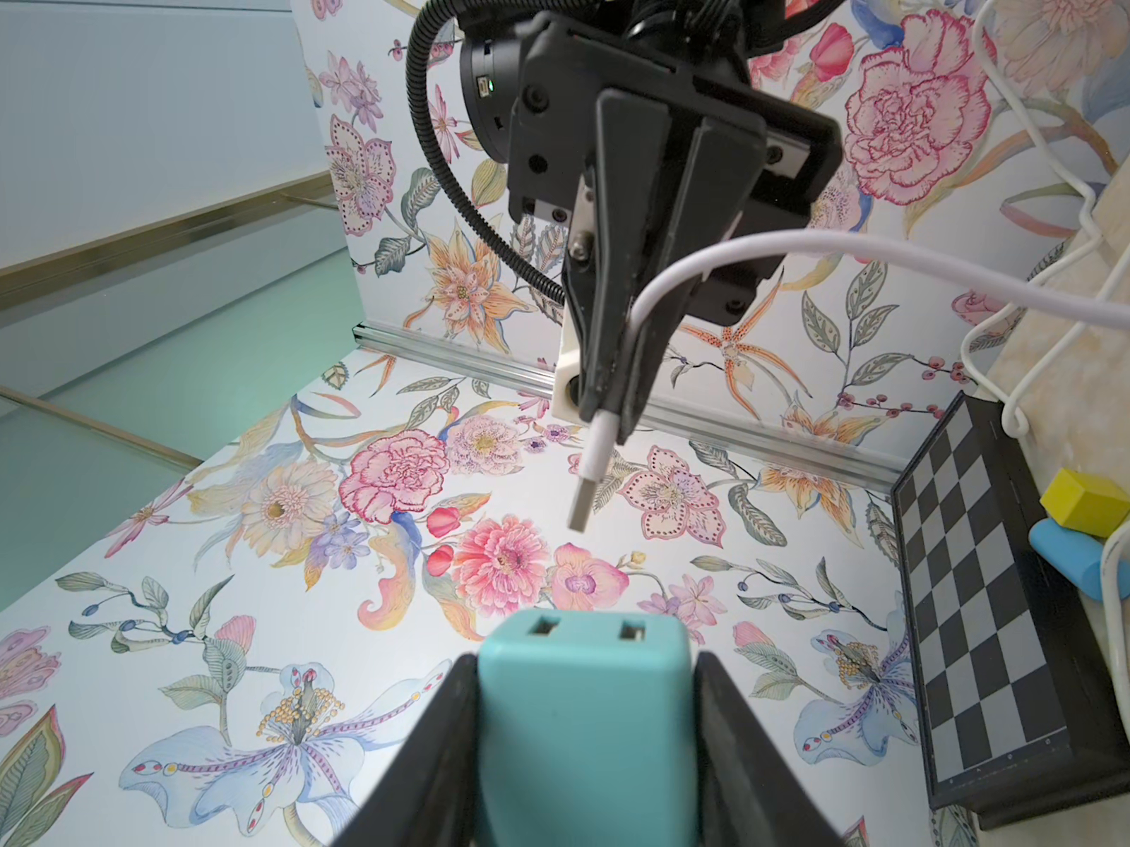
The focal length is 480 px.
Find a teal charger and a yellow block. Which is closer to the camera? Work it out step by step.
Teal charger: at (584, 677), depth ≈ 8.3 cm
Yellow block: at (1087, 504), depth ≈ 32.0 cm
Depths: 8.3 < 32.0
Closer to the camera: teal charger
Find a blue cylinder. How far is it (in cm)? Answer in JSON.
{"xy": [1069, 548], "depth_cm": 32.3}
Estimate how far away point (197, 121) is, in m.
1.580
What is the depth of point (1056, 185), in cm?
47.9
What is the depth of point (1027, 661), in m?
0.320
